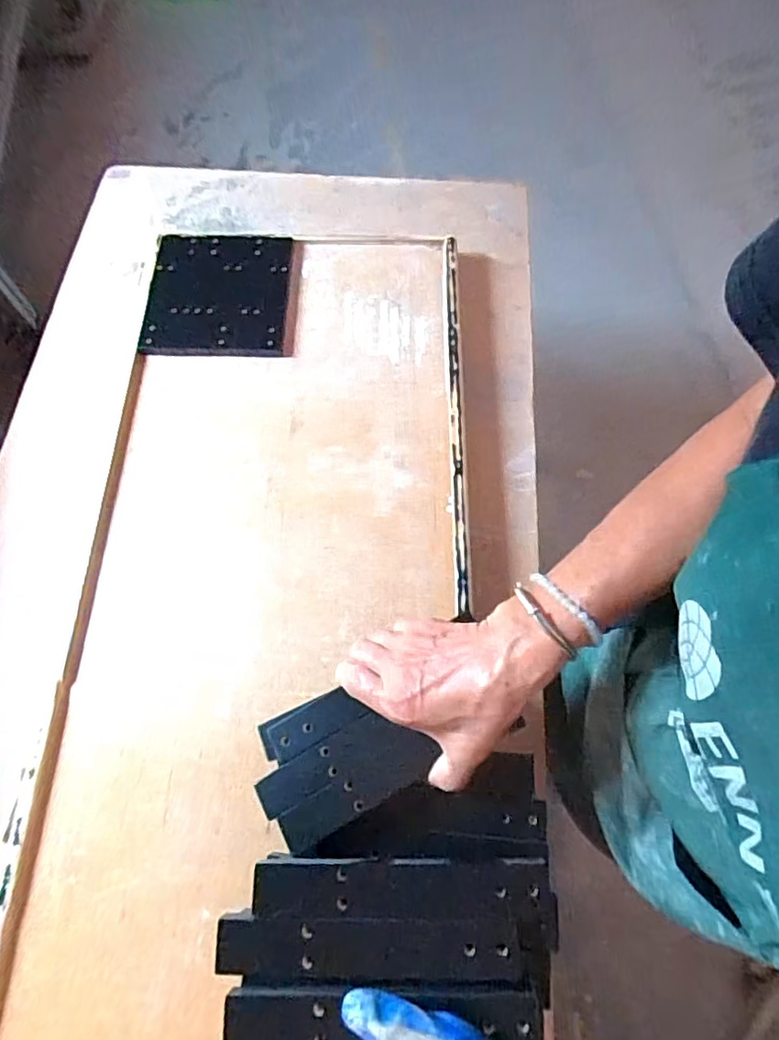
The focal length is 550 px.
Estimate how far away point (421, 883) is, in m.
0.337
